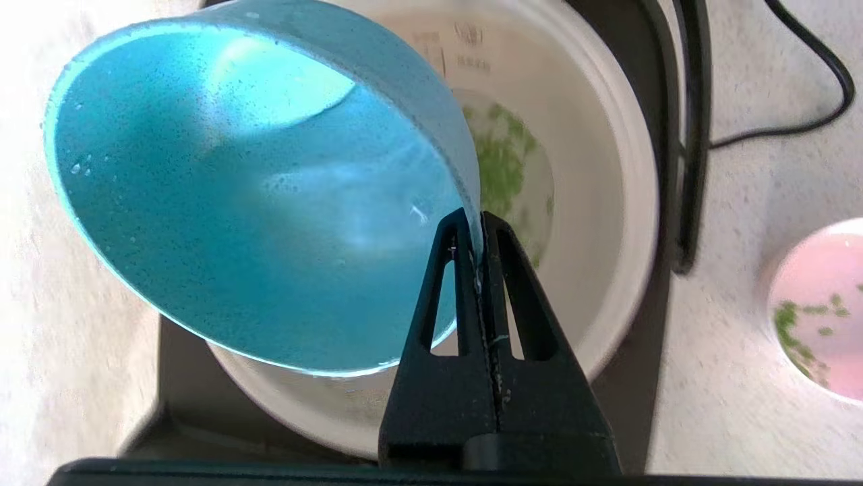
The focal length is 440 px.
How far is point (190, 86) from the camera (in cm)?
12.2
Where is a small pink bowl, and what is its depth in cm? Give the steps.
Location: (820, 311)
Opposite edges: (815, 233), (815, 383)
Apparent size = 383 - 233 = 150 px
Physical size ≈ 10.8 cm
Distance from the camera = focal length × physical size / apparent size = 440 × 10.8 / 150 = 31.7 cm
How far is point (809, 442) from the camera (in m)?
0.314
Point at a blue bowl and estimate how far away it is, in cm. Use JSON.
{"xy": [250, 196], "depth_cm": 15.1}
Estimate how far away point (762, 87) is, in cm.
31.0
